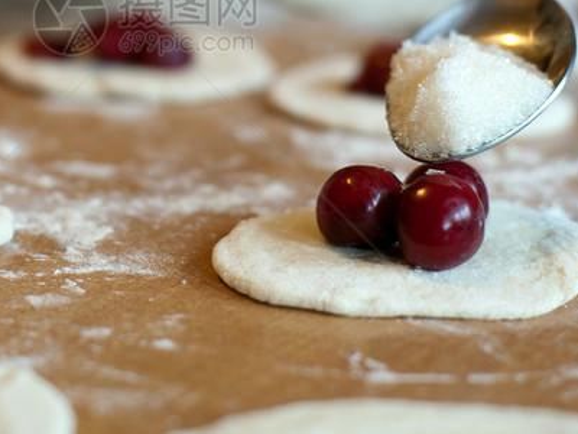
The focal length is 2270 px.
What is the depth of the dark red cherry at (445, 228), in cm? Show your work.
Endpoints: (440, 173), (440, 271)
Physical size ≈ 2.1 cm
Size in the image = 271 − 173 = 98 px
Depth = focal length × physical size ÷ size in the image = 2270 × 2.1 ÷ 98 = 48.6 cm
